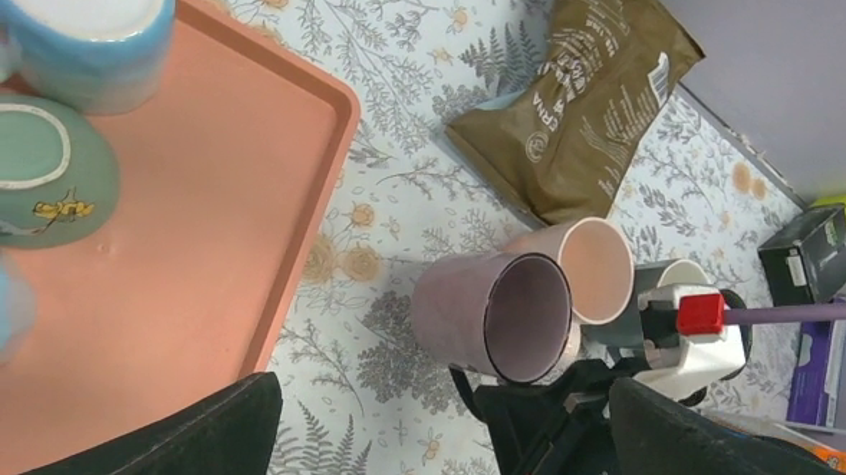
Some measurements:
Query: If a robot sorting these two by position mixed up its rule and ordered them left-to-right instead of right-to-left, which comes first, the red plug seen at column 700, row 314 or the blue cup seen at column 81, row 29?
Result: the blue cup
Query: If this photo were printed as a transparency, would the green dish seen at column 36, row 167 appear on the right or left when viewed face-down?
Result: right
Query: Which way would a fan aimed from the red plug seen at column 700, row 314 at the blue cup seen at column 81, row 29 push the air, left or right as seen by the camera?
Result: left
